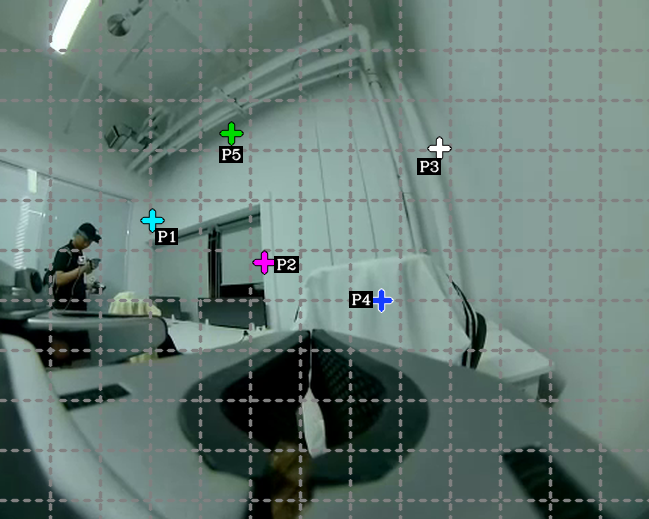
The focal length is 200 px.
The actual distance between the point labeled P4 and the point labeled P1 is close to 3.26 m.
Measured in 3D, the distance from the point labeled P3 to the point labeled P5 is 2.03 m.
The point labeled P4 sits 0.40 m from the camera.
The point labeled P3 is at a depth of 1.15 m.
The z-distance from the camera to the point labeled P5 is 1.84 m.
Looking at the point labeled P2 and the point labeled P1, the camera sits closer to the point labeled P2.
